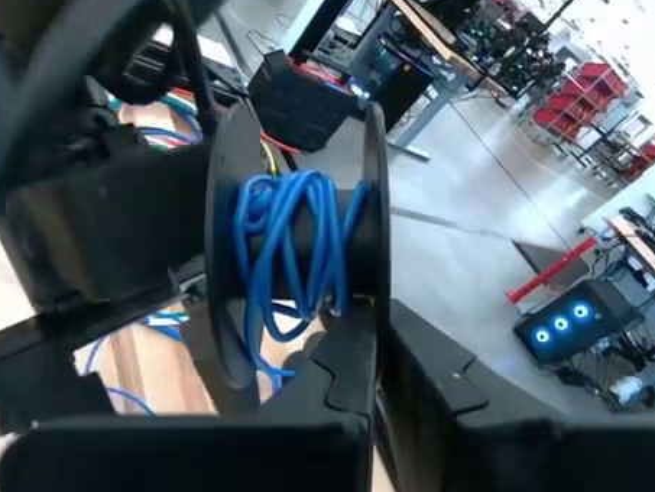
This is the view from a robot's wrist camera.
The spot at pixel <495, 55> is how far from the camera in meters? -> 3.08
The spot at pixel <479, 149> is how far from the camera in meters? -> 4.73
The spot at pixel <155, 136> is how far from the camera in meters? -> 0.47
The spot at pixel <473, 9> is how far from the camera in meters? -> 3.18
